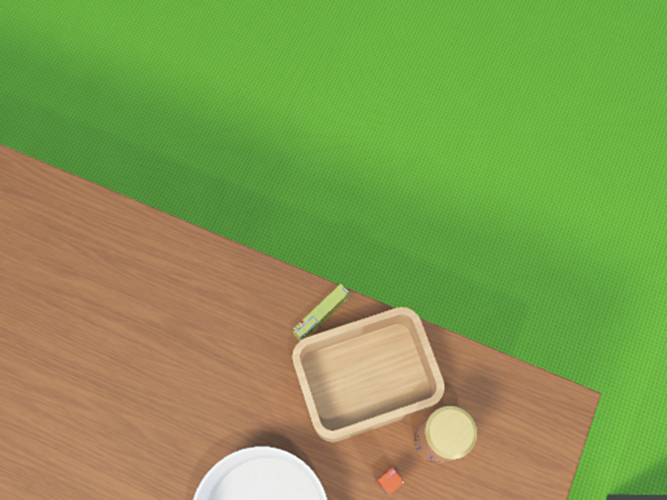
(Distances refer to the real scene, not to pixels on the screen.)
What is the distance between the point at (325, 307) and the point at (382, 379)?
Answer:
~11 centimetres.
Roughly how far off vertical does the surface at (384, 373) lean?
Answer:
~90 deg.
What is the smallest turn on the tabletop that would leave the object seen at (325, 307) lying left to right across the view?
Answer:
~44 deg.
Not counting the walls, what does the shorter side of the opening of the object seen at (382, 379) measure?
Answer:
~10 centimetres.
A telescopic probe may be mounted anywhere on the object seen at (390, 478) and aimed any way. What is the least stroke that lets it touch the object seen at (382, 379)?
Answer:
~5 centimetres.
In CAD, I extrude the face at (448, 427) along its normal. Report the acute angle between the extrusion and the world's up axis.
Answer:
~0 deg.
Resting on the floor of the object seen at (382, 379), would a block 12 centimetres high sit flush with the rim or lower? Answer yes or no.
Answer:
No.
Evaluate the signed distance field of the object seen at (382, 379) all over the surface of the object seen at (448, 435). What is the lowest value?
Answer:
~1 centimetre.
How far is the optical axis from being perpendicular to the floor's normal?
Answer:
~73 deg.
